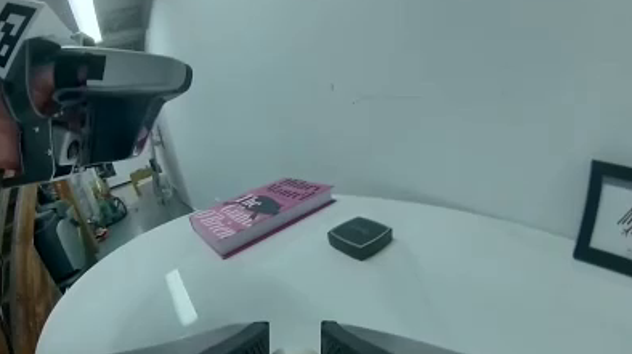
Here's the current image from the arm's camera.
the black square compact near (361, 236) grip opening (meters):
0.070
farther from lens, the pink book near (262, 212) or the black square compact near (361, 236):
pink book
